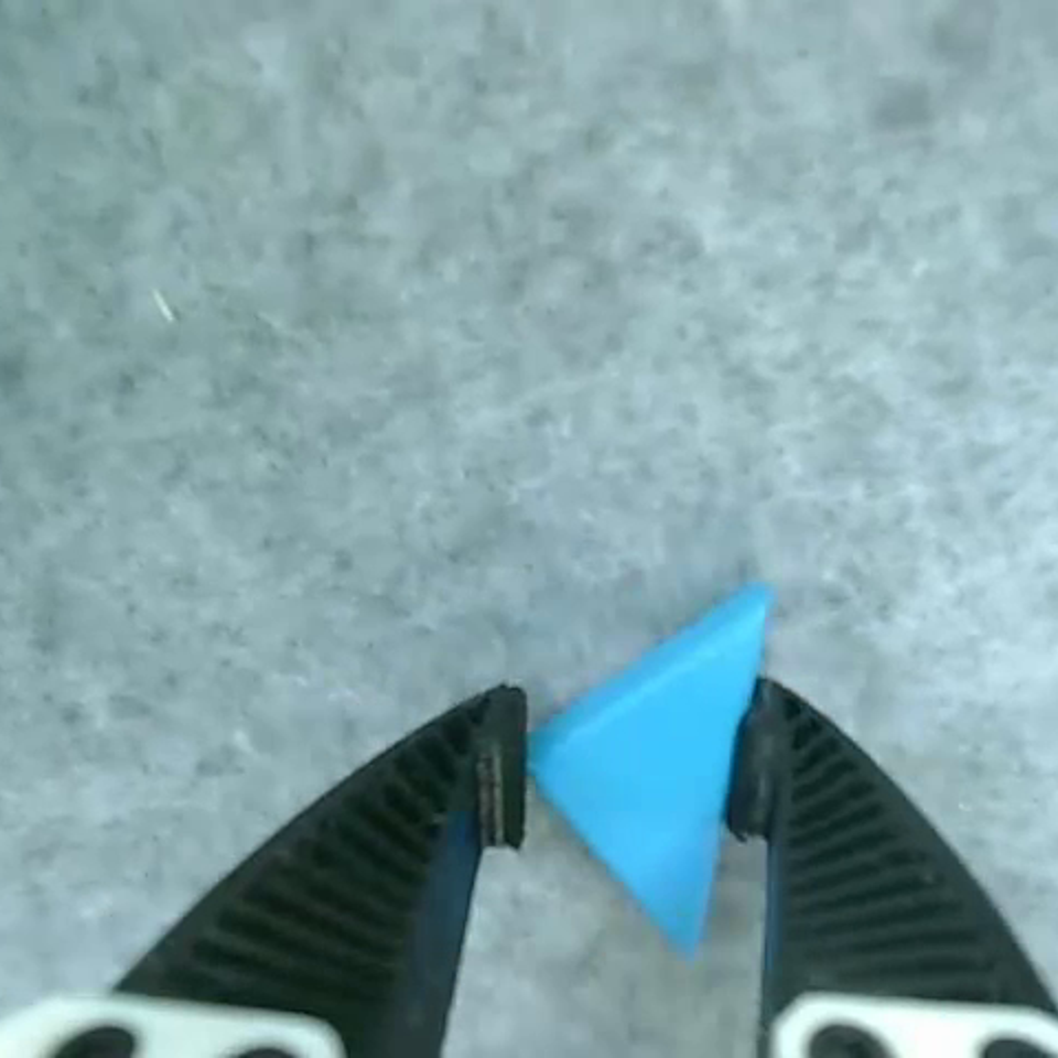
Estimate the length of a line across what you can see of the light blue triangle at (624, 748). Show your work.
True size ≈ 2.2 cm
Edge pixels: (538, 730), (729, 770)
Size in pixels = √((729 - 538)² + (770 - 730)²) = 195 px
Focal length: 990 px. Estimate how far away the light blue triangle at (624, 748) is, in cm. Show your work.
Distance from the camera = focal length · true size / size in pixels = 990 · 2.2 / 195 = 11.2 cm
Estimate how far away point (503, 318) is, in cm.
10.8
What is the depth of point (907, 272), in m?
0.104
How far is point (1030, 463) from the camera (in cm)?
11.0
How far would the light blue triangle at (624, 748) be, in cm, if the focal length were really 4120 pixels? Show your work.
Distance from the camera = focal length · true size / size in pixels = 4120 · 2.2 / 195 = 46.5 cm
